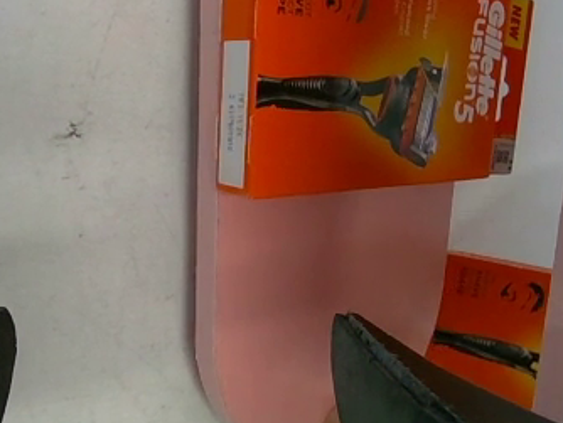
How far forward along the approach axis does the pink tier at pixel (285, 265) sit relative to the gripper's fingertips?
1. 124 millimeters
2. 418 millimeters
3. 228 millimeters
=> 1
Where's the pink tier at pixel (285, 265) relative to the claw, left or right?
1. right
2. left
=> 1
